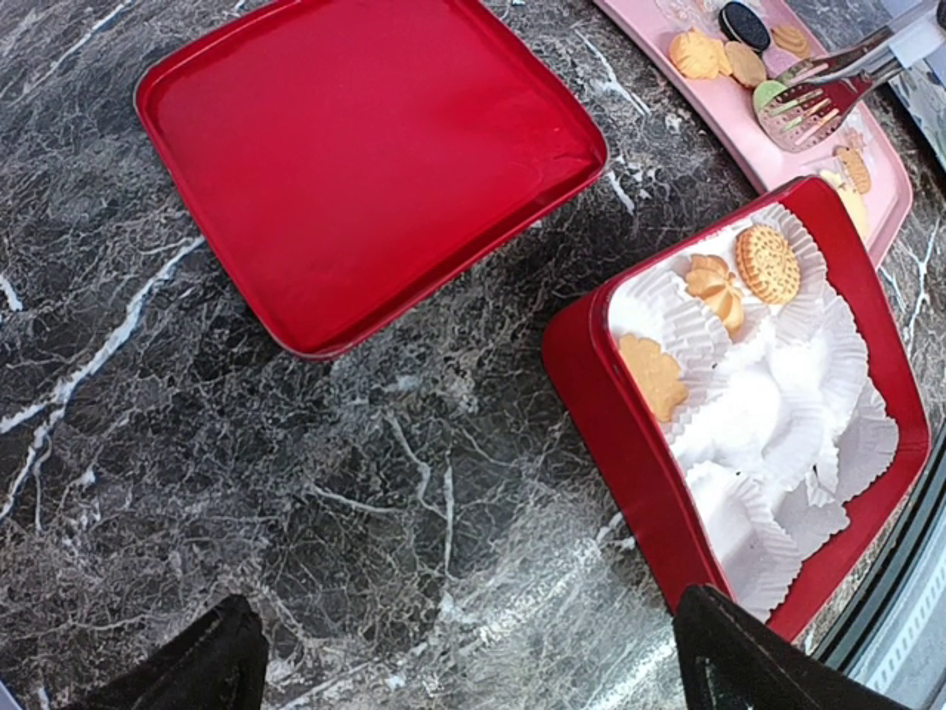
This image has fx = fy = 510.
Say left or right: where is the gripper relative to the pink tray at (725, 104) in the picture? Left.
hey, quick one: if someone slid the black cookie over to the red box at (615, 422), would it be getting closer to the camera or farther from it? Closer.
In this photo, which way must the black cookie travel vertically to reach the red lid: up or down? Down.
In camera terms, the target is the black cookie at (741, 22): what left/right, up/down and forward/back move should the pink tray at (725, 104) make to get there? Measure in mm. Right 36 millimetres; up 84 millimetres; forward 8 millimetres.
